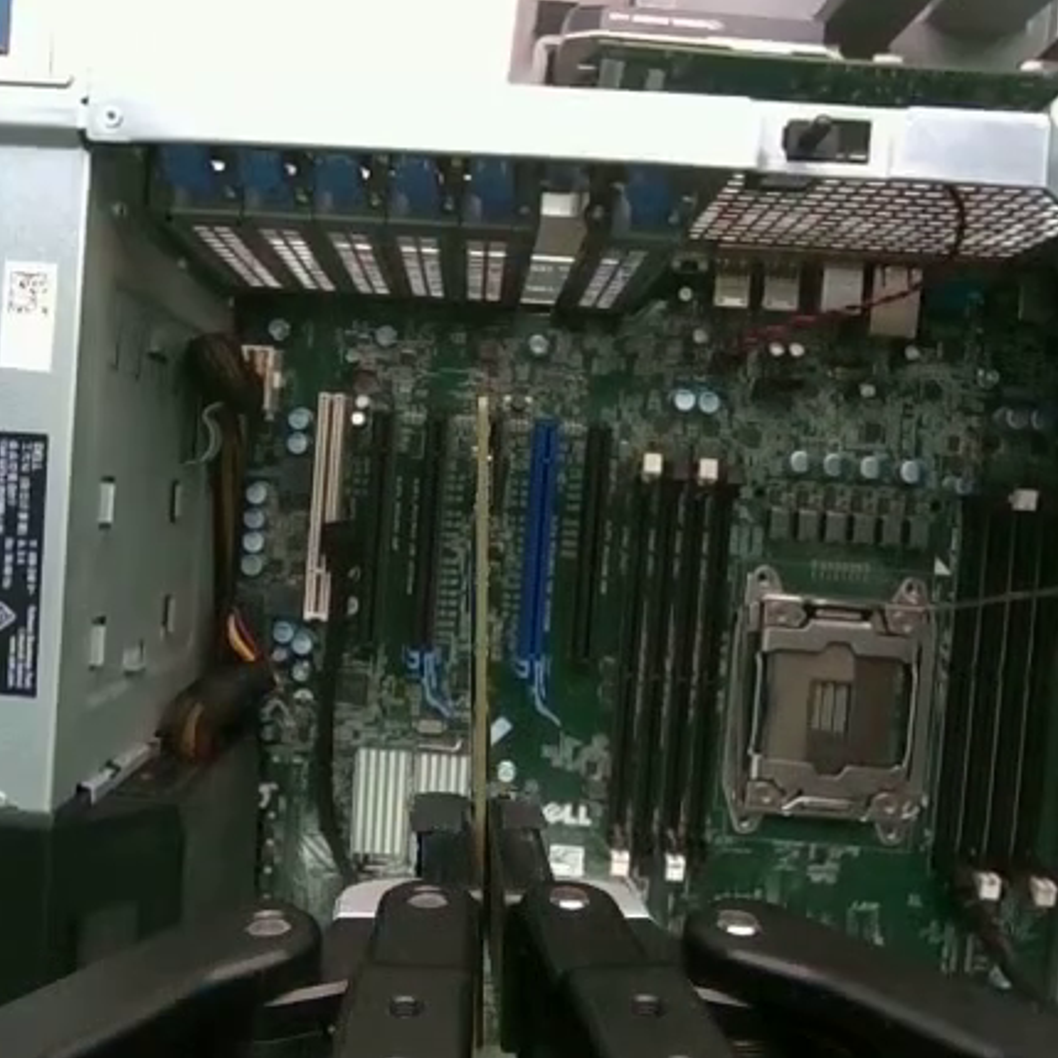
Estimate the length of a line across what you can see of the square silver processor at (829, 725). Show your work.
Actual size: about 8.3 cm
Edge pixels: (822, 817), (840, 600)
Size in the image = sqrt((840 - 822)^2 + (817 - 600)^2) = 218 px
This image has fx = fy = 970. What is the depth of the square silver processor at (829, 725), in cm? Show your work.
Depth = focal length * actual size / size in the image = 970 * 8.3 / 218 = 36.9 cm
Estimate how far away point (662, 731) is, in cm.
37.0
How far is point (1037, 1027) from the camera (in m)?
0.082
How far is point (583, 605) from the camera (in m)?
0.370
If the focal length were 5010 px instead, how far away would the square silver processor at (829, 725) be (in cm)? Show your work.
Depth = focal length * actual size / size in the image = 5010 * 8.3 / 218 = 190.7 cm
